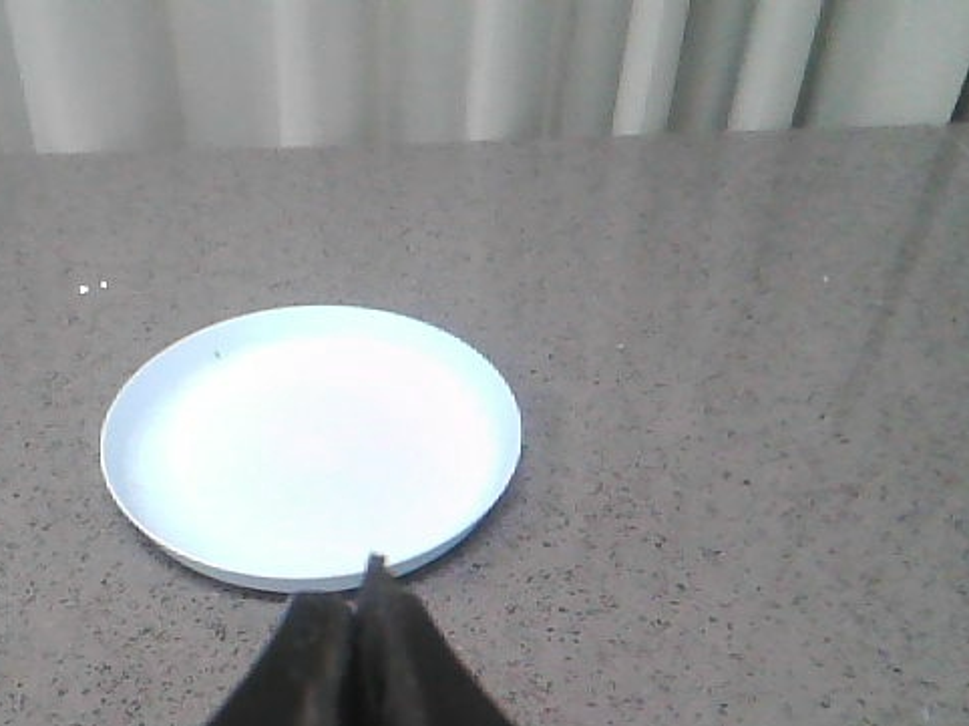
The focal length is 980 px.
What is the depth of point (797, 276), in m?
0.553
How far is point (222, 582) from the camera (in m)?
0.391
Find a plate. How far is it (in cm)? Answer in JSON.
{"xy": [302, 441], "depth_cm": 45.4}
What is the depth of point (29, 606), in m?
0.383
